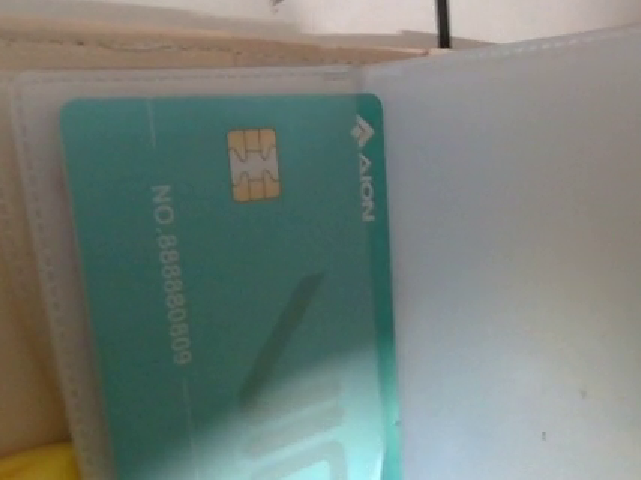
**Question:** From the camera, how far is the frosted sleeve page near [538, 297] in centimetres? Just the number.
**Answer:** 9.1

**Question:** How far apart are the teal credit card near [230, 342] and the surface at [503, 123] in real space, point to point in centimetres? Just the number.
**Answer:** 5.5

